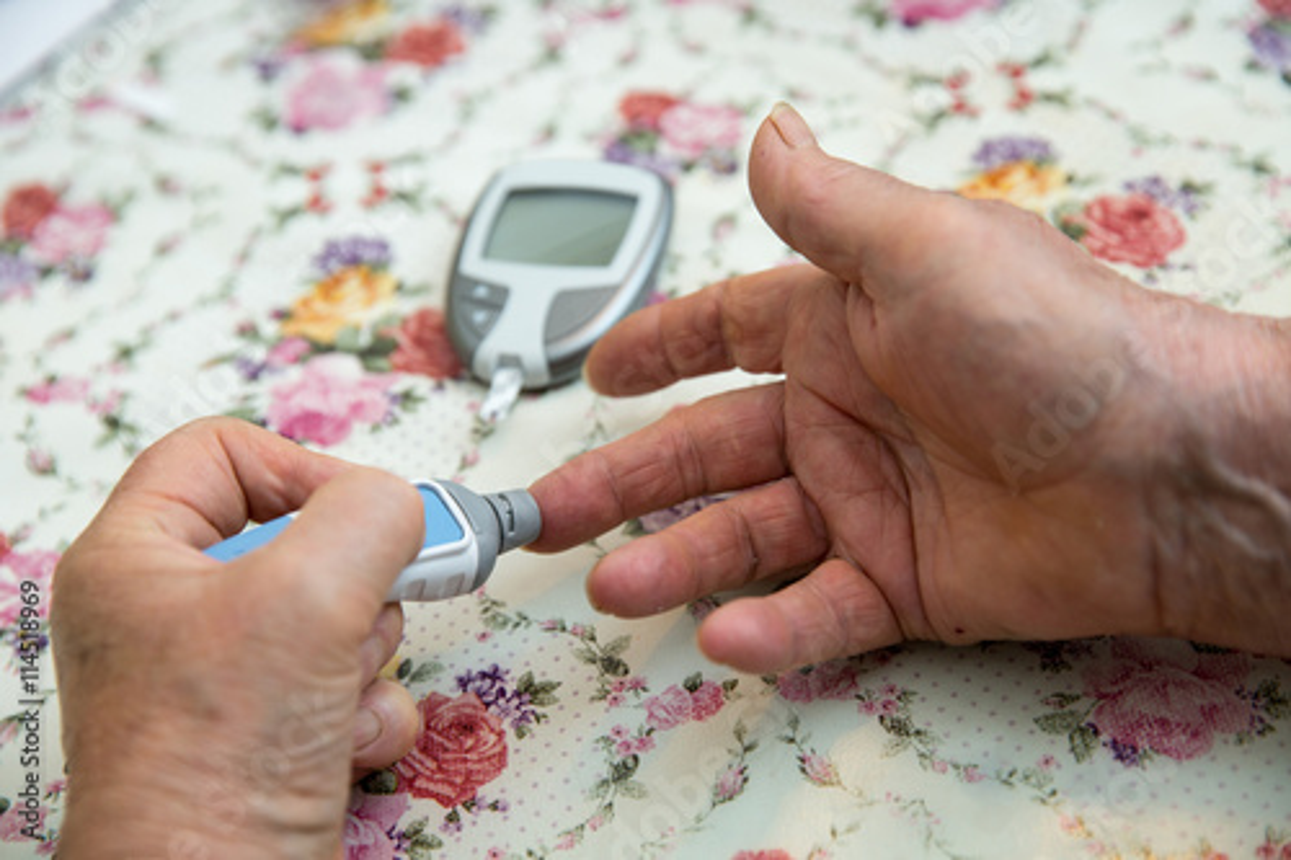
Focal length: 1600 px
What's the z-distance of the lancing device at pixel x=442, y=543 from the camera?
43.9 centimeters.

